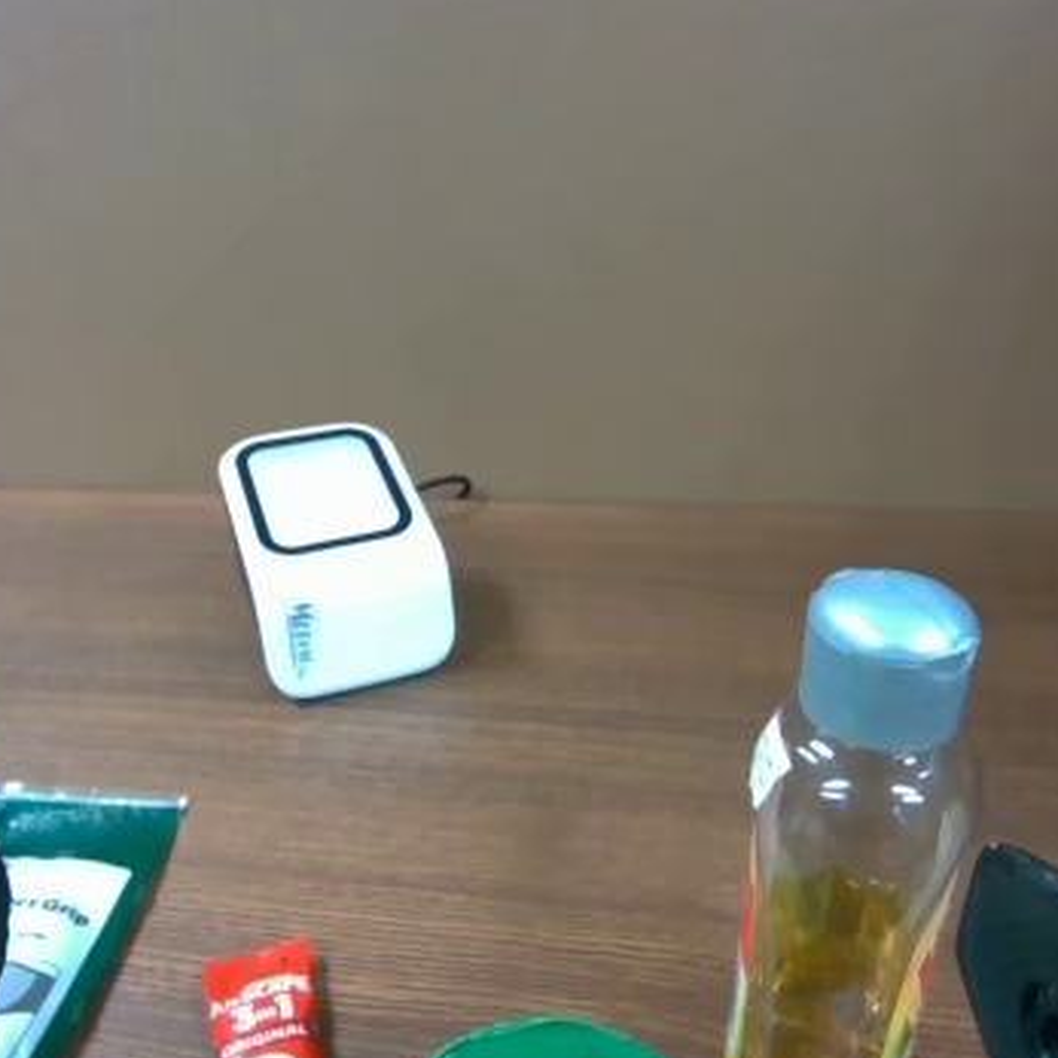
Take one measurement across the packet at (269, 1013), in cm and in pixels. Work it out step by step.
Physical size ≈ 3.2 cm
Endpoints: (208, 1021), (317, 1008)
Size in pixels = √((317 - 208)² + (1021 - 1008)²) = 110 px
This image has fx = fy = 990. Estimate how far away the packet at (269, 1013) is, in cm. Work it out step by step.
Distance from the camera = focal length · physical size / size in pixels = 990 · 3.2 / 110 = 28.8 cm
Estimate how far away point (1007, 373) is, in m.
0.566
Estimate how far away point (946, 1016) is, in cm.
28.9
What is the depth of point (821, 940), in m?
0.201
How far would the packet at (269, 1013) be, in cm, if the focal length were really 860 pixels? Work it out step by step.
Distance from the camera = focal length · physical size / size in pixels = 860 · 3.2 / 110 = 25.0 cm
